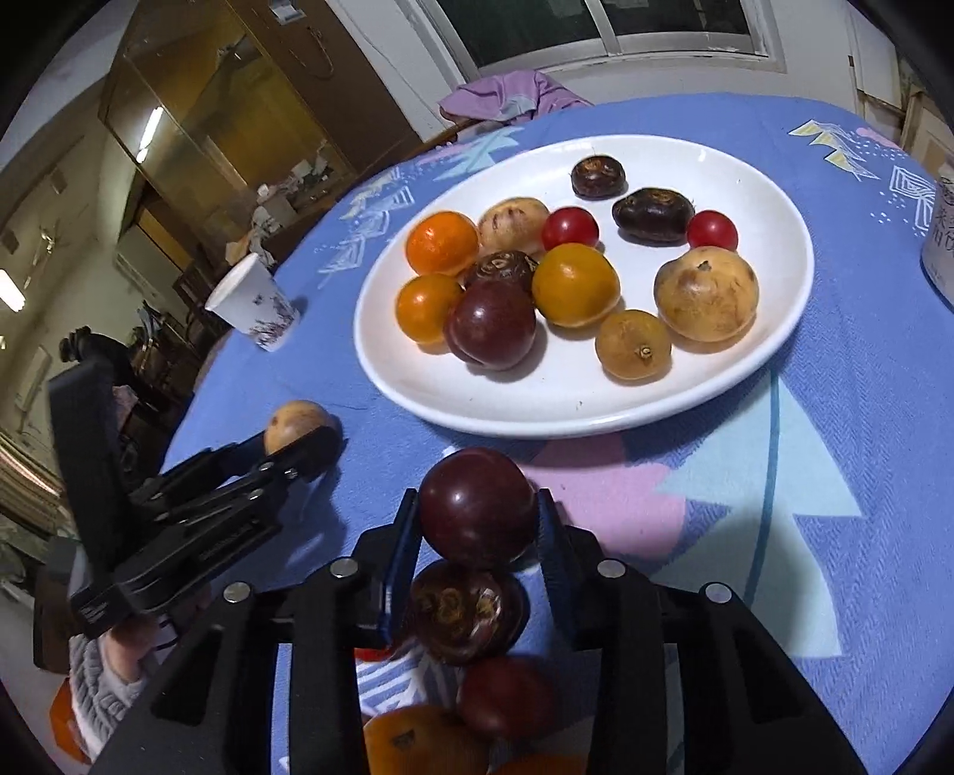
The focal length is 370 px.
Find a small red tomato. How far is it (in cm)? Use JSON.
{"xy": [710, 227], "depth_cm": 13.4}
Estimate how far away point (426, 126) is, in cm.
111.2
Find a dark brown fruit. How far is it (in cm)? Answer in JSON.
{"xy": [475, 501], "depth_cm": 10.4}
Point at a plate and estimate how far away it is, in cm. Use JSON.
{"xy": [558, 394], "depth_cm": 14.9}
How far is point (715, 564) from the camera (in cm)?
9.7
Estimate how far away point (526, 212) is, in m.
0.184
